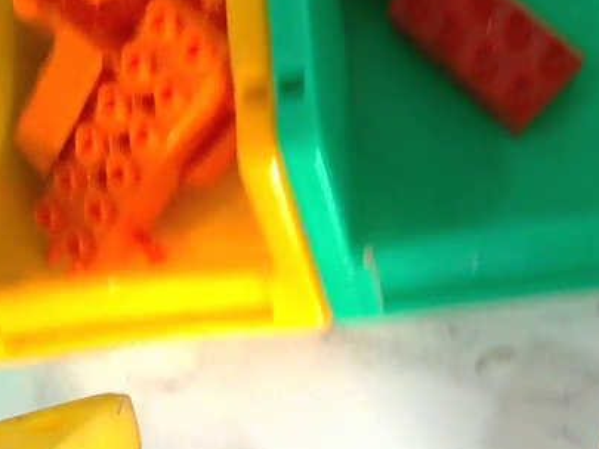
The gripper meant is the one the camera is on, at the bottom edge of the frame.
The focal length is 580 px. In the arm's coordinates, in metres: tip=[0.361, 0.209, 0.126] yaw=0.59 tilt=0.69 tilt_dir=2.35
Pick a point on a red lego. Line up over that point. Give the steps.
Red lego: at (510, 62)
Going straight down, the gripper lands at: (421, 386)
Gap right in the image ≈ 0.033 m
Gap up in the image ≈ 0.108 m
Image right, in the arm's axes = (cos(yaw), sin(yaw)) = (cos(0.59), sin(0.59)) = (0.831, 0.556)
Image up, in the arm's axes = (-sin(yaw), cos(yaw)) = (-0.556, 0.831)
Move = gap right * image right + gap up * image up = 0.033 * (0.831, 0.556) + 0.108 * (-0.556, 0.831) = (-0.033, 0.108) m
Goal = tip + move = (0.361, 0.209) + (-0.033, 0.108) = (0.328, 0.317) m
Distance to move = sqrt((-0.033)^2 + 0.108^2) = 0.113 m
Lined up already (within 0.02 m)? 0.113 >= 0.02, so no
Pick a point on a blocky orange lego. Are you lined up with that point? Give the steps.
Blocky orange lego: at (156, 107)
Going straight down, the gripper lands at: (421, 386)
Gap right in the image ≈ -0.080 m
Gap up in the image ≈ 0.087 m
Image right, in the arm's axes = (cos(yaw), sin(yaw)) = (cos(0.59), sin(0.59)) = (0.831, 0.556)
Image up, in the arm's axes = (-sin(yaw), cos(yaw)) = (-0.556, 0.831)
Move = gap right * image right + gap up * image up = -0.080 * (0.831, 0.556) + 0.087 * (-0.556, 0.831) = (-0.115, 0.028) m
Goal = tip + move = (0.361, 0.209) + (-0.115, 0.028) = (0.246, 0.237) m
Distance to move = sqrt((-0.115)^2 + 0.028^2) = 0.118 m
Lined up (within 0.02 m)? 0.118 >= 0.02, so no
